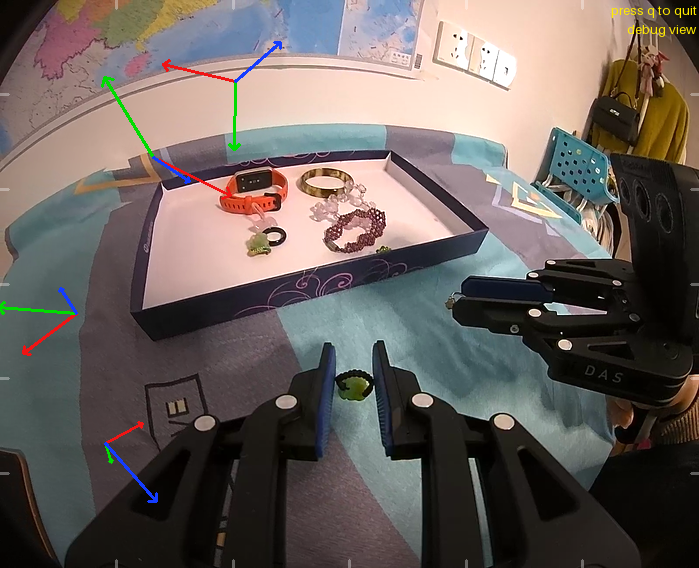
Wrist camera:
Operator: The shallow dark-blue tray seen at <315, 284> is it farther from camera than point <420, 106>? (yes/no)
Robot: No
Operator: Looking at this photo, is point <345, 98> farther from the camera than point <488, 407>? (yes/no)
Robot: Yes
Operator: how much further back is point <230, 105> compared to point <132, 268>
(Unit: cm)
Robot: 9.7
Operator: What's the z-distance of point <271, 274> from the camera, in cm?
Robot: 19.6
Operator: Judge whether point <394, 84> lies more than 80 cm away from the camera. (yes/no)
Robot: No
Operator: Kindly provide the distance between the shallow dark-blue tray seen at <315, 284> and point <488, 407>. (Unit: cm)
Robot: 14.2
